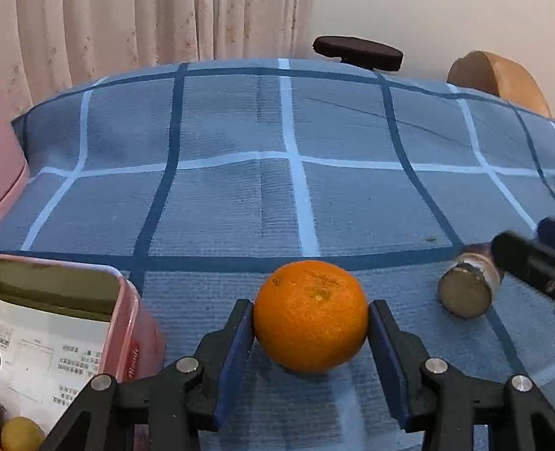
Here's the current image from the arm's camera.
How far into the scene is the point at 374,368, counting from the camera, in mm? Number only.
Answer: 126
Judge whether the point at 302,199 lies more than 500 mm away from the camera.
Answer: No.
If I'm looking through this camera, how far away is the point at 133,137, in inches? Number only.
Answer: 9.9
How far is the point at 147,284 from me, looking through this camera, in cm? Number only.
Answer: 15.8
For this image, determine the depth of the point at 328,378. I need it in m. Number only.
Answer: 0.124
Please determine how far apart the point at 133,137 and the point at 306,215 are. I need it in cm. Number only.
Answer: 18.2
